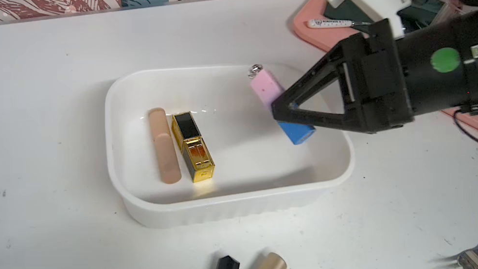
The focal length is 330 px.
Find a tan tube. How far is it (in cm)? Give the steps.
Pixel: (168, 165)
Opposite edges: (156, 108), (172, 183)
Size in pixels = √((172 - 156)² + (183 - 108)²) = 77 px
Physical size ≈ 8.9 cm
Distance from the camera = focal length · physical size / size in pixels = 330 · 8.9 / 77 = 38.1 cm
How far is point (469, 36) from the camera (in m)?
0.19
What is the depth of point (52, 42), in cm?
46.5
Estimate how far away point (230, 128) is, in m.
0.41
